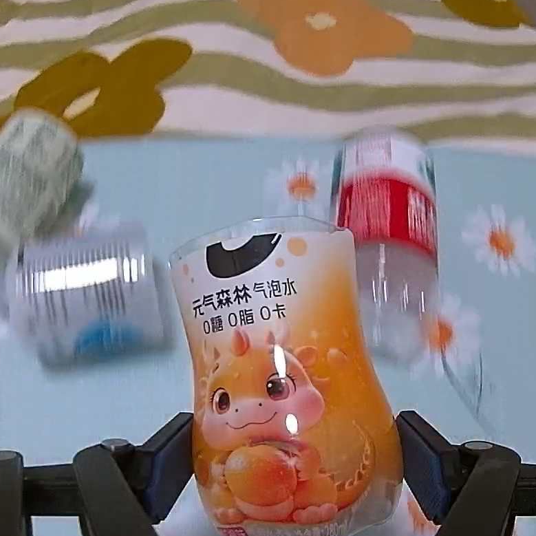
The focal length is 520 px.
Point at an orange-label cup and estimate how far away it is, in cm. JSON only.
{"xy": [294, 431], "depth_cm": 11.9}
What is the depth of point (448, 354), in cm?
29.7
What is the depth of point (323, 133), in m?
0.60
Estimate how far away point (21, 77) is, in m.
0.62
